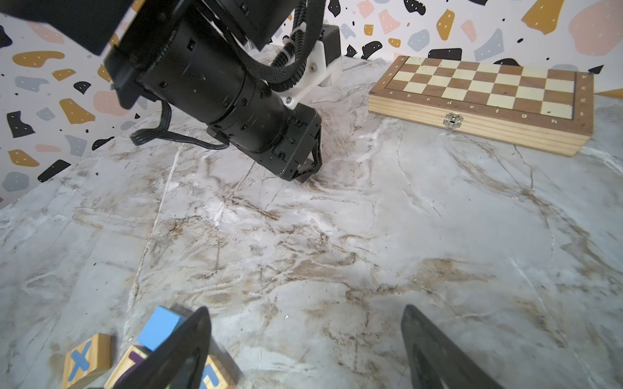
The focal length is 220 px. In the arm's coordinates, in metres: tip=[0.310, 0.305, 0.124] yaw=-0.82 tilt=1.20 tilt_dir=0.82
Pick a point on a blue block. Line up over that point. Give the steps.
Blue block: pixel (165, 320)
Going straight down, the gripper lands at: (331, 355)
Error right in the picture ~ -0.147 m
Error up in the picture ~ 0.024 m
Picture right, in the arm's axes = (cos(yaw), sin(yaw)) = (cos(-0.82), sin(-0.82)) = (0.682, -0.731)
Picture up, in the arm's axes = (-sin(yaw), cos(yaw)) = (0.731, 0.682)
Move = error right * picture right + error up * picture up = -0.147 * (0.682, -0.731) + 0.024 * (0.731, 0.682) = (-0.083, 0.124) m
New position = tip + move = (0.310, 0.305) + (-0.083, 0.124) = (0.227, 0.429) m
Length of the move = sqrt((-0.083)**2 + 0.124**2) = 0.149 m
Lined up before moving (within 0.02 m)? 0.149 >= 0.02, so no
